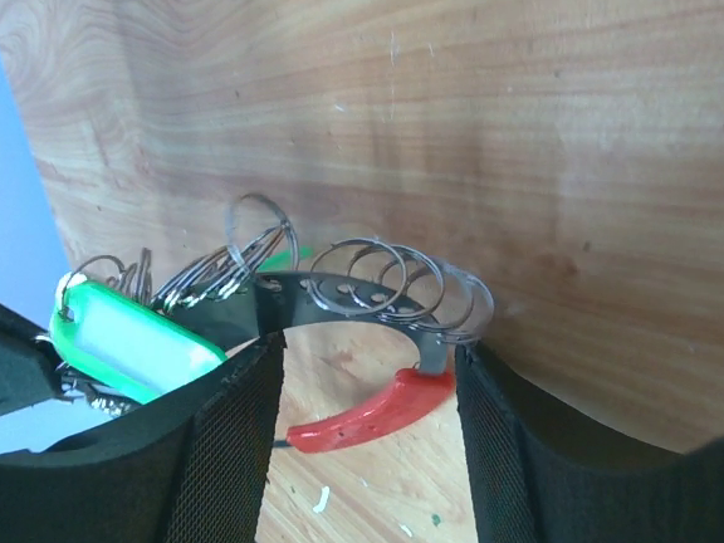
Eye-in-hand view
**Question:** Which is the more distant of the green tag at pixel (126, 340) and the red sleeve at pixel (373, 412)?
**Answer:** The red sleeve sits farther back.

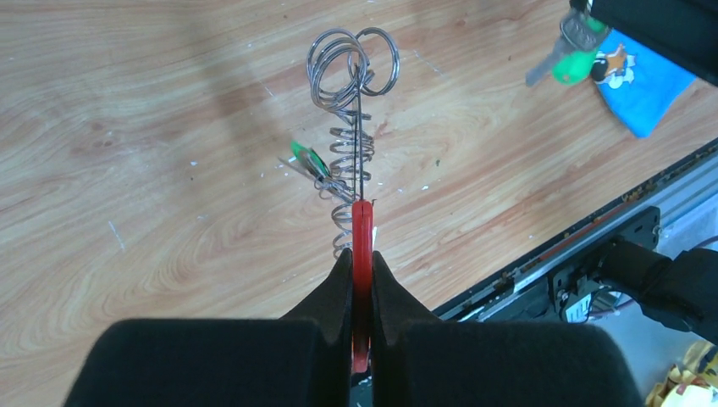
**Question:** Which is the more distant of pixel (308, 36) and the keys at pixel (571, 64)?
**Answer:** Pixel (308, 36) sits farther back.

